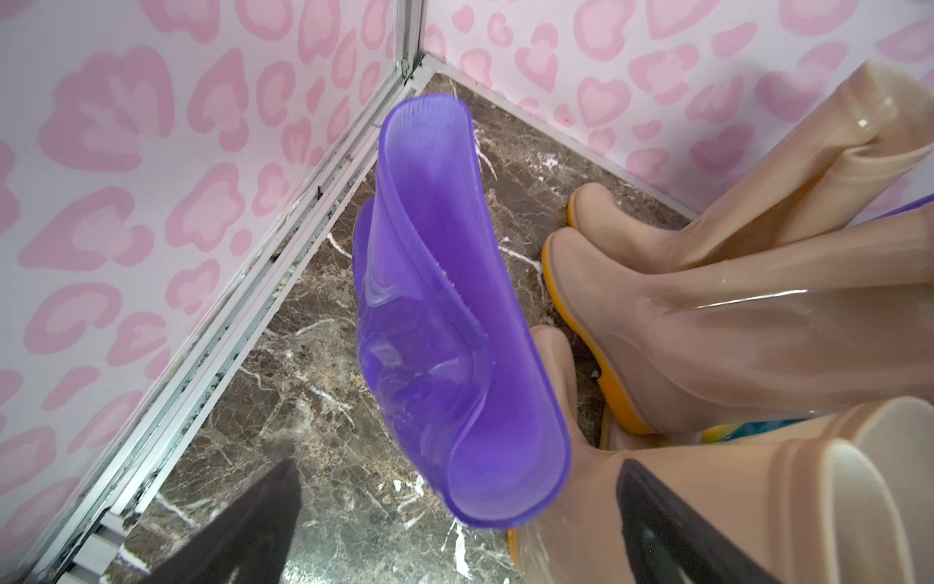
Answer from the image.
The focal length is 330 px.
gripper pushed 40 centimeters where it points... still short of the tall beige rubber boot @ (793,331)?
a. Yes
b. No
b
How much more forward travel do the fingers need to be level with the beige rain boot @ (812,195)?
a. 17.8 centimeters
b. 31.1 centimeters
a
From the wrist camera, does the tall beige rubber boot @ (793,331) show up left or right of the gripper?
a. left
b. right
b
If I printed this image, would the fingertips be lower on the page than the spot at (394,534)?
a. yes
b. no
b
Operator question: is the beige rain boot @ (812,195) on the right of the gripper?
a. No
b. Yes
b
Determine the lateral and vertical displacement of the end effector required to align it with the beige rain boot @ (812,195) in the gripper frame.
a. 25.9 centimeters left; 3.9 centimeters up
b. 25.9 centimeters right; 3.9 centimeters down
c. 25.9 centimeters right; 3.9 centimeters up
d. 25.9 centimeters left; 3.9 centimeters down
c
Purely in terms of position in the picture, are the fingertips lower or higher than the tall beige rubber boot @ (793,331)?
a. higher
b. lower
b
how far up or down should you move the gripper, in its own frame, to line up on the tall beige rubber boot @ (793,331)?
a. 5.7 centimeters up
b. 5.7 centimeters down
b
